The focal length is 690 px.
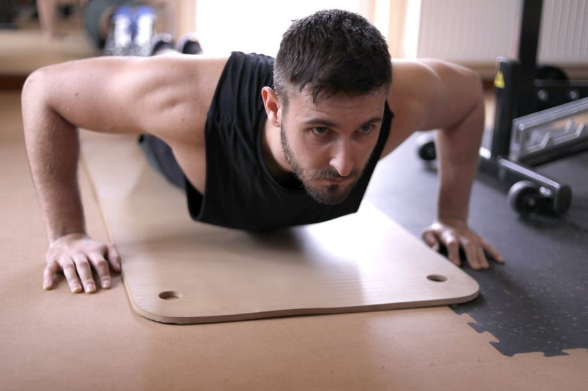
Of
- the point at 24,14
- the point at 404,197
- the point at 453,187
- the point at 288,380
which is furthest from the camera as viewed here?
the point at 24,14

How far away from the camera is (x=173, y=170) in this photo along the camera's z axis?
1.99 m

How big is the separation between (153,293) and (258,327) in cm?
25

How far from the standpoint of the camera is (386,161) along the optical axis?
271 cm

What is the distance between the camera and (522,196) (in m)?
2.13

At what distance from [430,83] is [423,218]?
54 cm

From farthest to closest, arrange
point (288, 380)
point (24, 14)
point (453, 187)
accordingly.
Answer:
1. point (24, 14)
2. point (453, 187)
3. point (288, 380)

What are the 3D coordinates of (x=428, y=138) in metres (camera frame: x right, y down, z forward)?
(0.52, -0.22, 2.67)

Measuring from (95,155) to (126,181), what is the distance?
0.37 meters

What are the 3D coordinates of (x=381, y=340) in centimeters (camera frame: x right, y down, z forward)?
(17, 29, 136)

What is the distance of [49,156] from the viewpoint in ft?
5.22

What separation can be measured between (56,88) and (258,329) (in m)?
0.70

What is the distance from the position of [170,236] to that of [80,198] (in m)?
0.26

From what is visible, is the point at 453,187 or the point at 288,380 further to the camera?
the point at 453,187

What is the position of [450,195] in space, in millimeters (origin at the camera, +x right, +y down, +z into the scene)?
(427, 0, 1874)

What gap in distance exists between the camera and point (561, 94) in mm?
2883

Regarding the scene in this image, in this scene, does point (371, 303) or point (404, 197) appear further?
point (404, 197)

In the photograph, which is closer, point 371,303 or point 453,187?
point 371,303

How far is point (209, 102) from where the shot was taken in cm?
153

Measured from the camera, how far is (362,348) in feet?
4.36

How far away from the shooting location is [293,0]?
4219 mm

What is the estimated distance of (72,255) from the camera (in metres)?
1.56

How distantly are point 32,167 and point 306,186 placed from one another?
666mm
